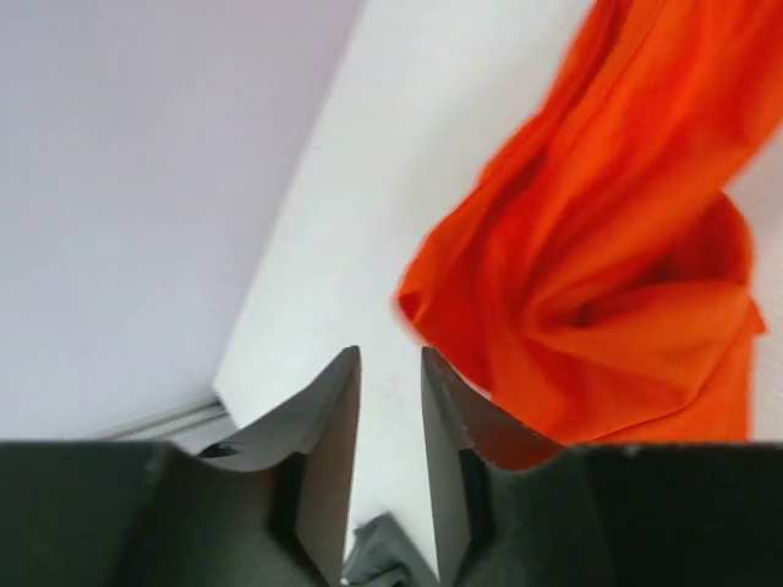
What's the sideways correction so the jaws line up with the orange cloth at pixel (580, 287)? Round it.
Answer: right: 10 centimeters
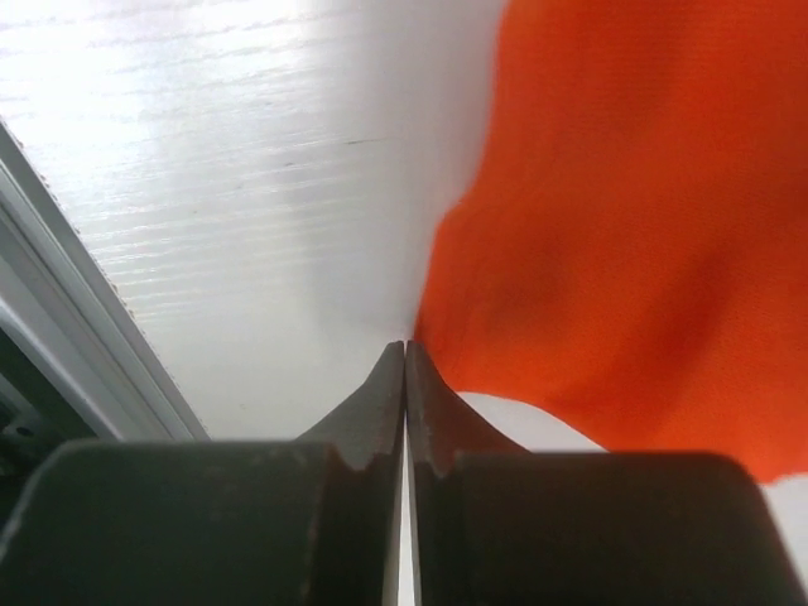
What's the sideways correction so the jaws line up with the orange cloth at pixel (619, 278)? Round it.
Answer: right: 6 centimeters
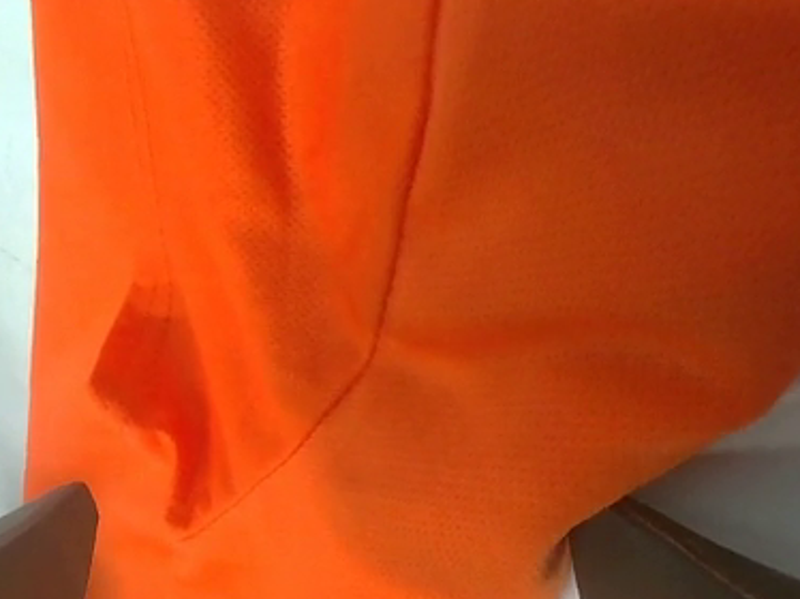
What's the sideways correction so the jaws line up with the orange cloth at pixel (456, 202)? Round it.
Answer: right: 2 centimeters
